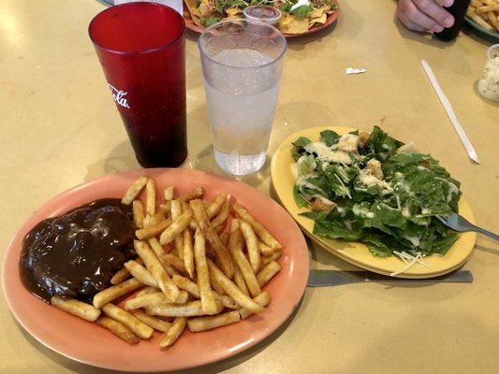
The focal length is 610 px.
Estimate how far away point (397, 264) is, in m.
0.609
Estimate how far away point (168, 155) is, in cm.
70.0
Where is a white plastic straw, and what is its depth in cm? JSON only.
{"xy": [450, 112], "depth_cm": 83.0}
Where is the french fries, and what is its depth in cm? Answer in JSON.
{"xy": [183, 269], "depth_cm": 56.8}
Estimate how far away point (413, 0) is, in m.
0.967
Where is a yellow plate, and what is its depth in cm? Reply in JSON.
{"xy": [359, 249], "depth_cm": 61.6}
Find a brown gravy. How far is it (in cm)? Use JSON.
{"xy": [78, 251], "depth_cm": 57.1}
